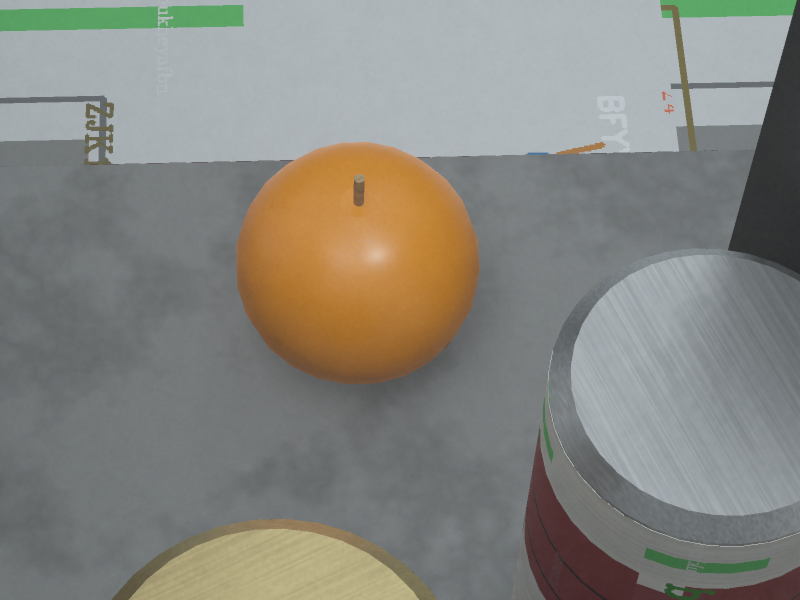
**Question:** Which is further into the scene, point column 656, row 417 or point column 100, row 422?
1. point column 656, row 417 2. point column 100, row 422
**Answer:** 2.

**Question:** depth of point column 512, row 560
1. 22.3 inches 2. 45.7 inches 3. 93.9 inches
**Answer:** 1.

**Question:** In this picture, how far from the camera is point column 14, row 122?
1. 24.7 inches 2. 41.1 inches
**Answer:** 1.

**Question:** Along the viewing direction, how far away is point column 371, row 66?
1. 17.3 inches 2. 25.2 inches
**Answer:** 2.

**Question:** how far point column 191, row 160 from point column 190, row 92
1. 0.9 inches 2. 1.7 inches
**Answer:** 1.

**Question:** What's the depth of point column 190, row 92 in this frame?
1. 41.4 inches 2. 25.0 inches
**Answer:** 2.

**Question:** How far does point column 191, row 160 lie from the point of view of this shot?
1. 24.5 inches 2. 98.0 inches 3. 12.3 inches 4. 49.0 inches
**Answer:** 1.

